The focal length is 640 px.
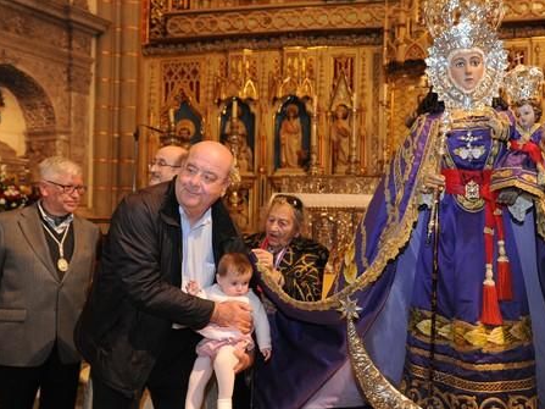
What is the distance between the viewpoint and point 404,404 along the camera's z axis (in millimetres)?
3179

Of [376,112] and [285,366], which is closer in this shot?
[285,366]

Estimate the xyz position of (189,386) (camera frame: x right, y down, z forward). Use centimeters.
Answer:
(-39, 85, 301)

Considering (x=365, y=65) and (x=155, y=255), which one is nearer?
(x=155, y=255)

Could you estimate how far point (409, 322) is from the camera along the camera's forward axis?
335 cm

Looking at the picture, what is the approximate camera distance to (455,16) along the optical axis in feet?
11.0

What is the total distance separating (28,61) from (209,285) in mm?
8756

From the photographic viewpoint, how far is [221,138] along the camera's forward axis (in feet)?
39.9

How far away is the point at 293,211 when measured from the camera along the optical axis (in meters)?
4.14

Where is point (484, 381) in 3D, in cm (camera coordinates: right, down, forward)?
(104, 86, 308)

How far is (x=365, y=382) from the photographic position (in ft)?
10.7

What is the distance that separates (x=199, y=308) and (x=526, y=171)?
172cm

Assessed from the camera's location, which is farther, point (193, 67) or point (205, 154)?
point (193, 67)

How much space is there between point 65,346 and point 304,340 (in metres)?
1.32

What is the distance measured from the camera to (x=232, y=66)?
1210 cm

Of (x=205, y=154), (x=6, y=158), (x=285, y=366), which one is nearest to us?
(x=205, y=154)

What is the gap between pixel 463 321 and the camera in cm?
311

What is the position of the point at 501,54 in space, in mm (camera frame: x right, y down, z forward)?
(1212, -793, 3332)

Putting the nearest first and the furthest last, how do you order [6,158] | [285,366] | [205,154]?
[205,154] < [285,366] < [6,158]

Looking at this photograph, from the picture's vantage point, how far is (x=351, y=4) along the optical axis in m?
11.3

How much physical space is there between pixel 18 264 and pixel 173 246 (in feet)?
3.68

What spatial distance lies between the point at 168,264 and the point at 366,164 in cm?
879

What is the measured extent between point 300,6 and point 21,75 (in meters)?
4.93
